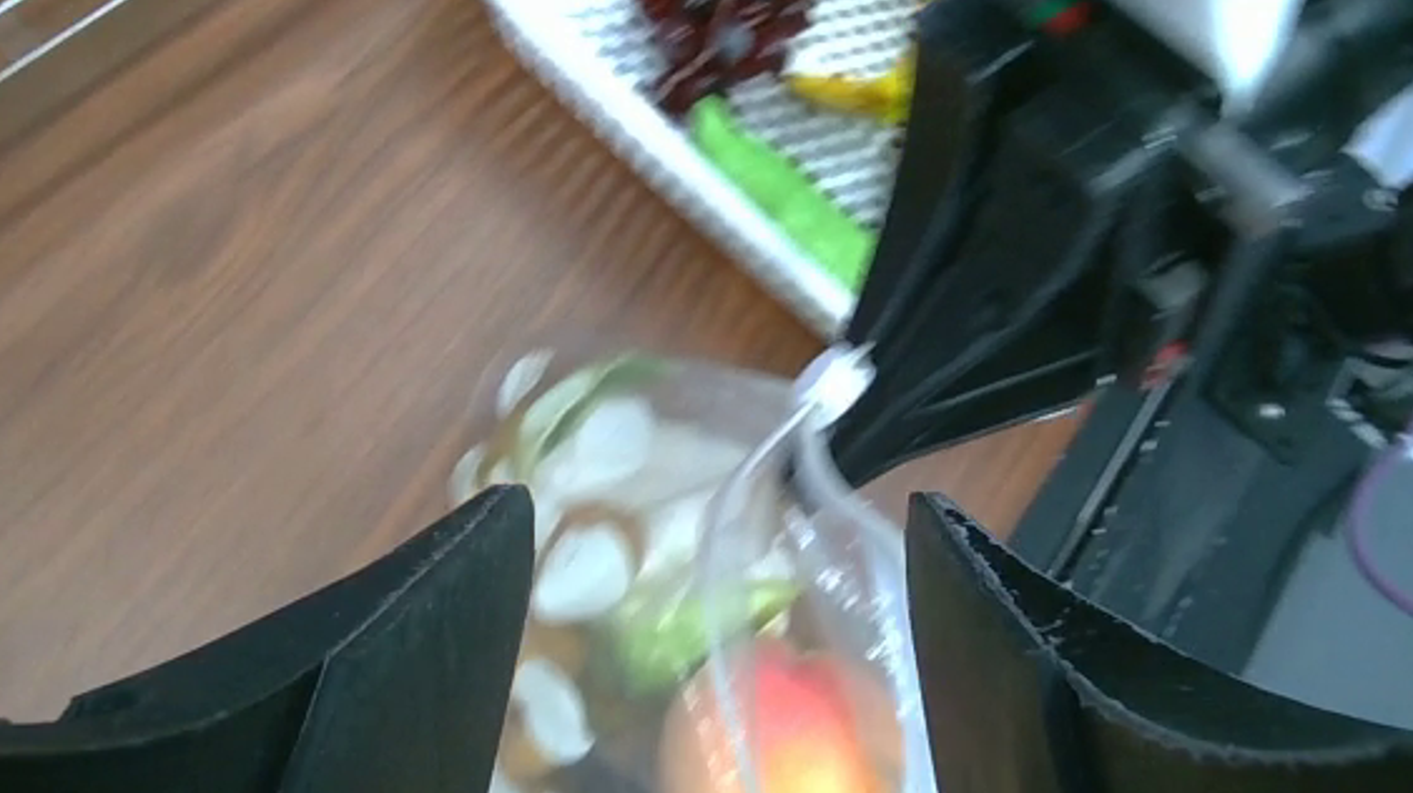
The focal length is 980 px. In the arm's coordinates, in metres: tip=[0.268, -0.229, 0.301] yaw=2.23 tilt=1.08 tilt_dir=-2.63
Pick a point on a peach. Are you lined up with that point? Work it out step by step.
Peach: at (794, 771)
Where the gripper would land if lowered straight down: (552, 545)
Offset right in the image ~ 0.048 m
Offset up in the image ~ -0.060 m
Image right, in the arm's axes = (cos(yaw), sin(yaw)) = (cos(2.23), sin(2.23)) = (-0.612, 0.790)
Image up, in the arm's axes = (-sin(yaw), cos(yaw)) = (-0.790, -0.612)
Move = offset right * image right + offset up * image up = 0.048 * (-0.612, 0.790) + (-0.060) * (-0.790, -0.612) = (0.018, 0.075) m
Target = tip + move = (0.268, -0.229) + (0.018, 0.075) = (0.286, -0.154) m
Distance to move = sqrt(0.018**2 + 0.075**2) = 0.077 m
Lined up (within 0.02 m)? 0.077 >= 0.02, so no
